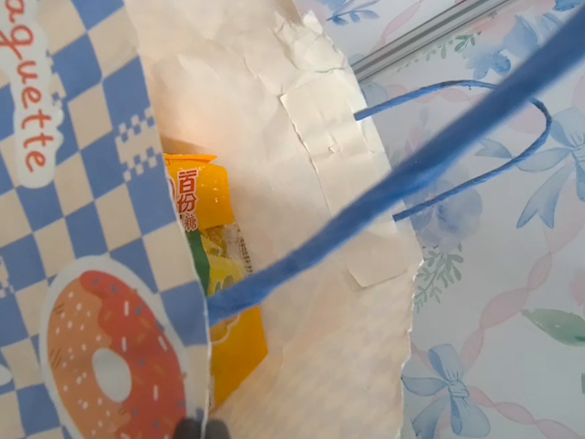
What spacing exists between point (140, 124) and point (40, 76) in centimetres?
3.2

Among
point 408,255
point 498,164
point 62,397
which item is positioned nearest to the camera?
point 62,397

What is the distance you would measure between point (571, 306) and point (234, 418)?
763 millimetres

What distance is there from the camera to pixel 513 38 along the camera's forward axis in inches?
35.14

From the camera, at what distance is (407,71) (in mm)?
993

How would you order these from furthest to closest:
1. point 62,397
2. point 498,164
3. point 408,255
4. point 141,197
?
point 498,164, point 408,255, point 62,397, point 141,197

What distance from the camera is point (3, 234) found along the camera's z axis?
0.113 meters

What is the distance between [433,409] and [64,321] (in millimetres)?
941

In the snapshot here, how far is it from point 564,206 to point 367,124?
0.663m

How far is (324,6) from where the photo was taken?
0.766 m

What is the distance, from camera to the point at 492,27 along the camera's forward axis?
2.981 feet

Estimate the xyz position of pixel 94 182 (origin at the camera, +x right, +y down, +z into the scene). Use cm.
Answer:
(-4.4, -0.8, 9.6)

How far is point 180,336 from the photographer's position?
9.3 centimetres

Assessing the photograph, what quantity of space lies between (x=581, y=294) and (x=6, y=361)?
89.1 cm

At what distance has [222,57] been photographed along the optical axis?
27.3 centimetres

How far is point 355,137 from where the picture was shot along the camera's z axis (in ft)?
1.029

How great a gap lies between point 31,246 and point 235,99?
0.207 metres

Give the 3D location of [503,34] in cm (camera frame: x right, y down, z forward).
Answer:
(37.4, -32.0, 90.0)

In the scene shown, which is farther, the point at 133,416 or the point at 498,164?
the point at 498,164

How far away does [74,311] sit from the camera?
106 millimetres

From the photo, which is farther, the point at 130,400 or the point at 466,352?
the point at 466,352

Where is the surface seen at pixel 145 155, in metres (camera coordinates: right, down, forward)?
(-0.030, -0.012, 0.090)

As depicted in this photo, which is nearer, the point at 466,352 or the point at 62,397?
the point at 62,397
